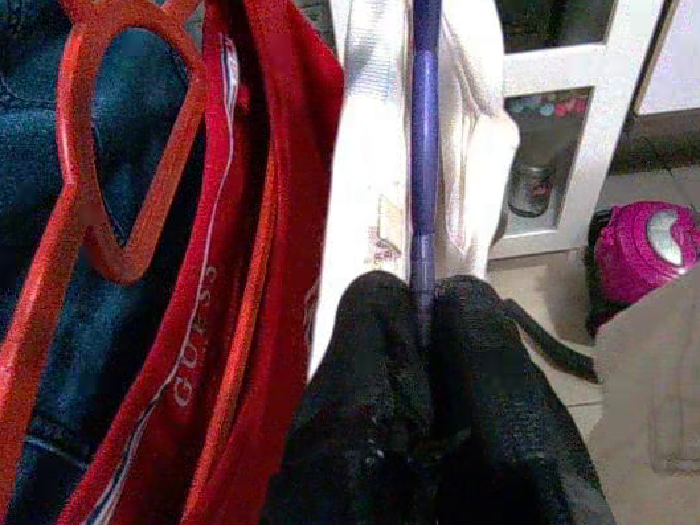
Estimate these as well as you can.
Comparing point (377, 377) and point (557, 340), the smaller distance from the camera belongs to point (377, 377).
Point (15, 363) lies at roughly 12.3 cm from the camera.
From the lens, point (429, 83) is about 11.5 cm away.
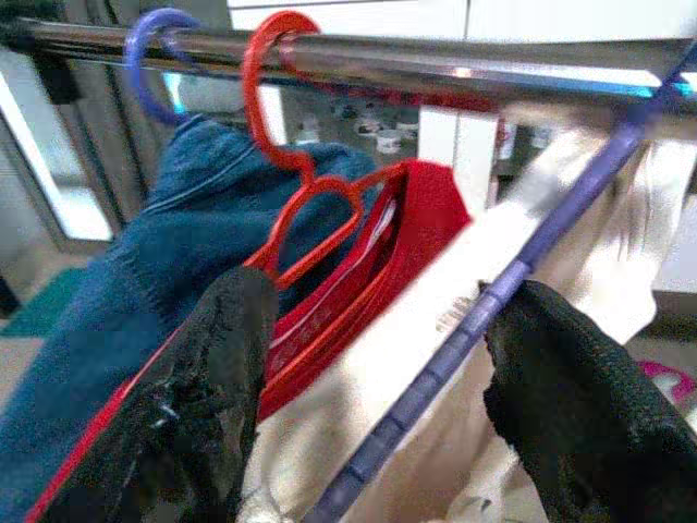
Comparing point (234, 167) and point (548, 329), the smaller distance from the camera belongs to point (548, 329).
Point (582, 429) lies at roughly 6.6 cm from the camera.
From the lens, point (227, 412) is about 6.8 cm away.
